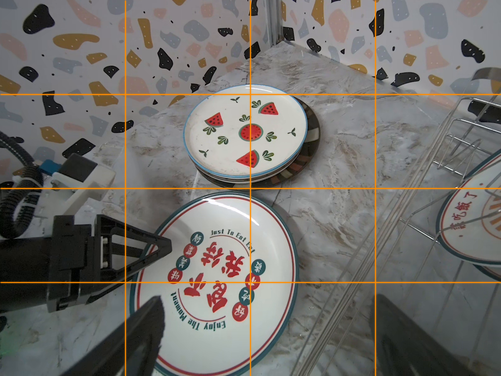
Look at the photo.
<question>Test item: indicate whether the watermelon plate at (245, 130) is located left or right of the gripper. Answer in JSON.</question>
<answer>{"result": "left"}</answer>
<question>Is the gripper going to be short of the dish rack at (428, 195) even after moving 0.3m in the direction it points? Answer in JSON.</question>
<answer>{"result": false}</answer>
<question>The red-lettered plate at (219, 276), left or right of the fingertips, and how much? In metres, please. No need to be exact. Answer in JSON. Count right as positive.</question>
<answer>{"right_m": -0.06}</answer>
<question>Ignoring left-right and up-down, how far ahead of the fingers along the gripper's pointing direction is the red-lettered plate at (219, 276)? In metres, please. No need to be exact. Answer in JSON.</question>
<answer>{"result_m": 0.13}</answer>
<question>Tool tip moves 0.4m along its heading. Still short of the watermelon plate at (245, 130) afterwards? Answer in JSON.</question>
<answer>{"result": false}</answer>
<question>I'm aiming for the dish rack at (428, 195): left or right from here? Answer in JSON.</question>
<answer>{"result": "right"}</answer>
